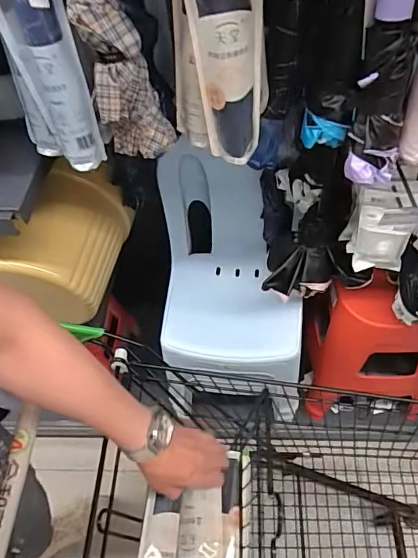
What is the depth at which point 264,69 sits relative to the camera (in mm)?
622

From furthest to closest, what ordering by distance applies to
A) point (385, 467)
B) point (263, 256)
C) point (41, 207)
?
point (263, 256)
point (385, 467)
point (41, 207)

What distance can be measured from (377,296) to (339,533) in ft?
1.619

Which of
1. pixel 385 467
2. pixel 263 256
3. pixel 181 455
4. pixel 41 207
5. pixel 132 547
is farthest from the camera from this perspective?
pixel 132 547

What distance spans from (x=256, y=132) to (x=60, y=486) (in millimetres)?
1242

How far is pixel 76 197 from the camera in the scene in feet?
2.983

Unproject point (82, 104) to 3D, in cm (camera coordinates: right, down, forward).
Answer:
(-16.6, -23.0, 61.1)

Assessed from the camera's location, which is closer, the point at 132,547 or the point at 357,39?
the point at 357,39

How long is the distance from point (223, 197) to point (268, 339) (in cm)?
33.3

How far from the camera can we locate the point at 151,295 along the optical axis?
1613 millimetres

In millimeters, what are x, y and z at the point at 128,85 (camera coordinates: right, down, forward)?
(-99, -238, 568)

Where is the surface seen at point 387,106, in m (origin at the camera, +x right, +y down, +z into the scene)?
(0.222, -0.215, 0.559)

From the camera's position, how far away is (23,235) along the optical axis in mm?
830

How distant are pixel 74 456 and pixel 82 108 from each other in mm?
1168

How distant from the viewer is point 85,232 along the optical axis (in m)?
0.881

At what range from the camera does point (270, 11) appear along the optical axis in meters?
0.602

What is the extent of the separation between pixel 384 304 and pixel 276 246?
0.889 ft

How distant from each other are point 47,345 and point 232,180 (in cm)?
64.1

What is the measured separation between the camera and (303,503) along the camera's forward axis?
37.96 inches

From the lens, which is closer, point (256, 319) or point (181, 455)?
point (181, 455)

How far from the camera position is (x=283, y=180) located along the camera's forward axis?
2.881 feet

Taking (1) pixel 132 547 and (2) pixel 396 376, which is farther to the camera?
(1) pixel 132 547

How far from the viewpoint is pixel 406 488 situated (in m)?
0.927
